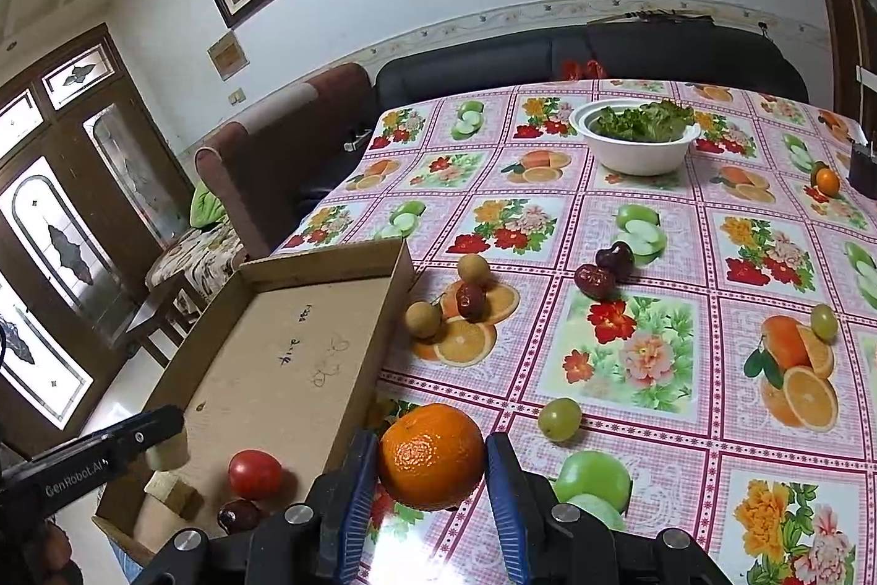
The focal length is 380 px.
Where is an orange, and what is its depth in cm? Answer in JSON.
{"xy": [430, 460], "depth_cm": 10.6}
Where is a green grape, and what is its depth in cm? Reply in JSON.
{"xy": [561, 416], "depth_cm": 18.6}
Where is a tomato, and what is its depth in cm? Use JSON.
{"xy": [255, 472], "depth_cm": 19.9}
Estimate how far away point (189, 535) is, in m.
0.064
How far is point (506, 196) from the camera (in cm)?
37.6
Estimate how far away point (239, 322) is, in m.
0.369
